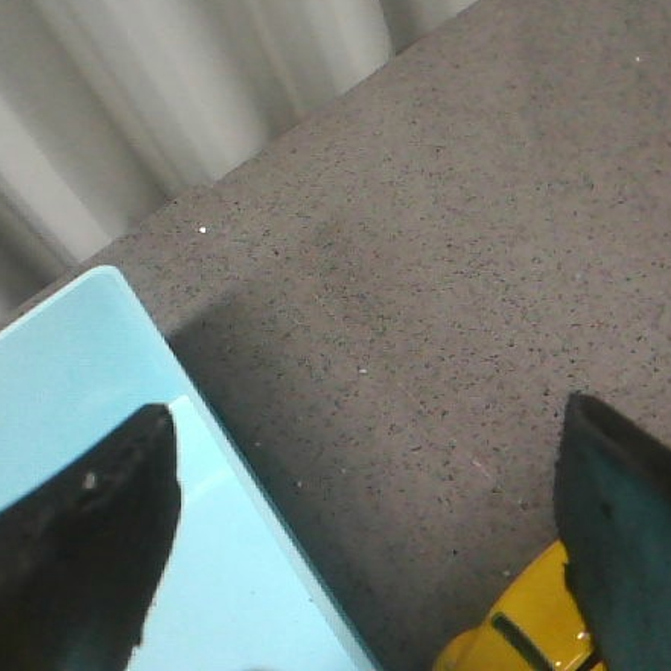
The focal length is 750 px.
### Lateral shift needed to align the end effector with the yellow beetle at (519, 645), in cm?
6 right

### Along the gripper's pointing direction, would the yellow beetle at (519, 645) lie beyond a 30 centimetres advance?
No.

